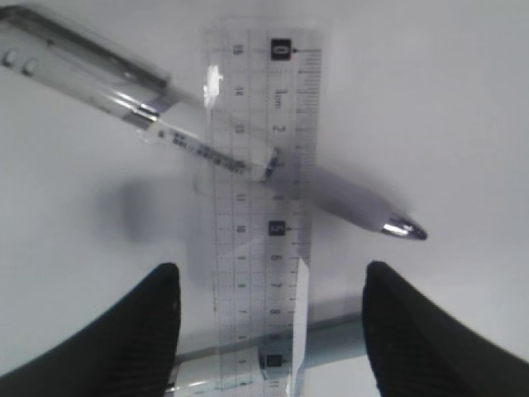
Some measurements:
(1) L/R offset to the grey pen @ <45, 47> from the tips in mm? Just the number. Count right as positive.
Solution: -56
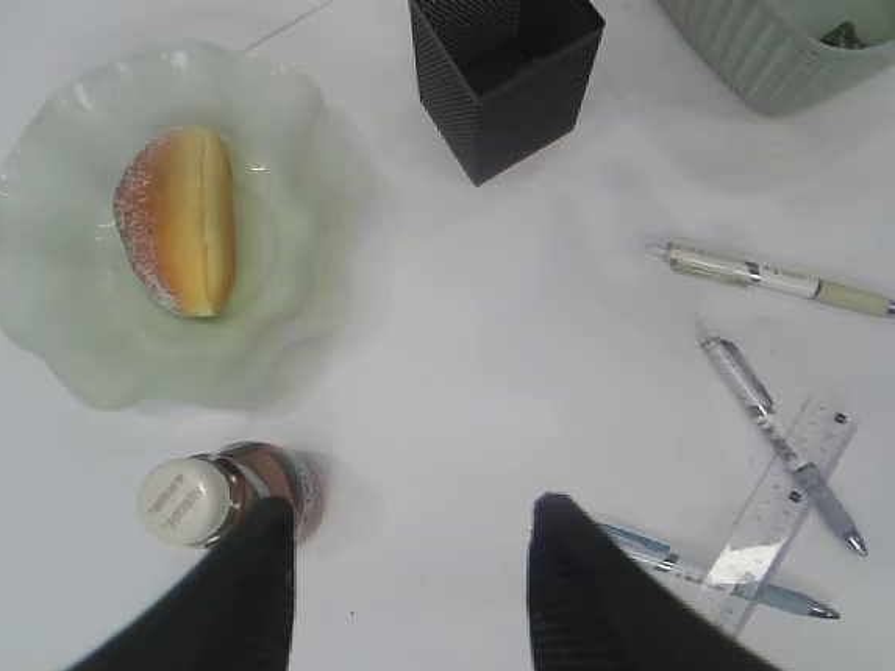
(2) L/R offset to the black pen holder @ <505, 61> from the tips in mm? Just the number. Use signs: + is right.
Solution: +62
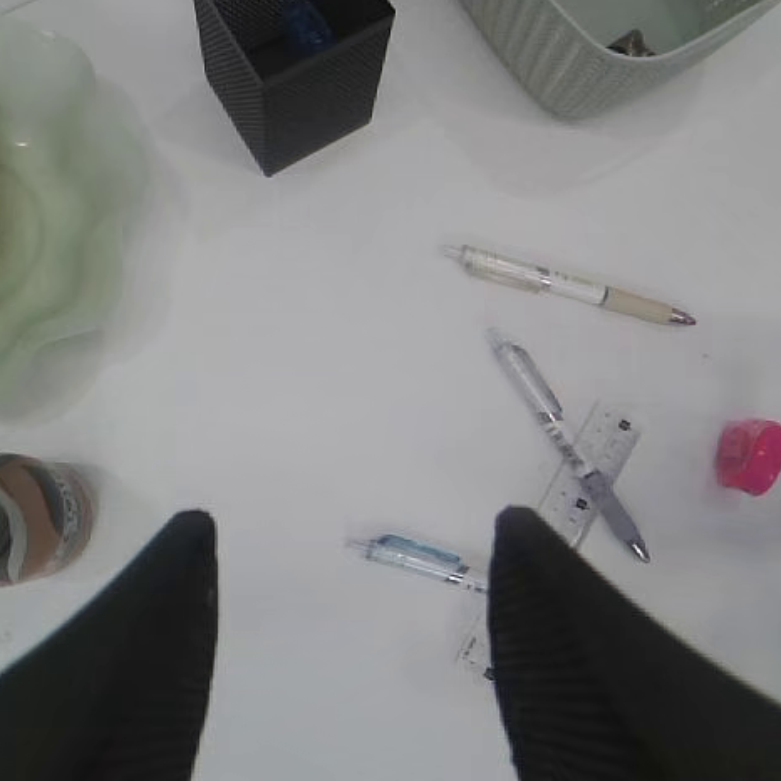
(3) L/R offset to the grey pen @ <517, 362> from the tips in mm? Just the number. Use signs: + is right.
Solution: +94
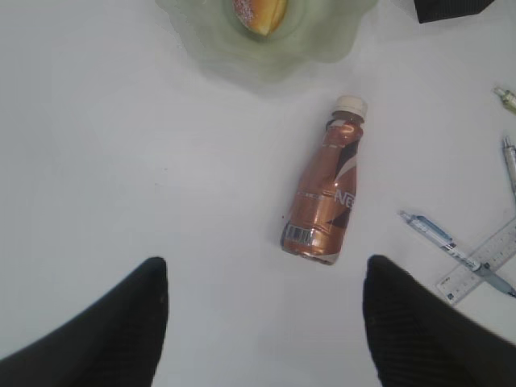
(4) L/R offset to the ruler from the tips in mm? Just the number. Count right as positive.
Solution: +243
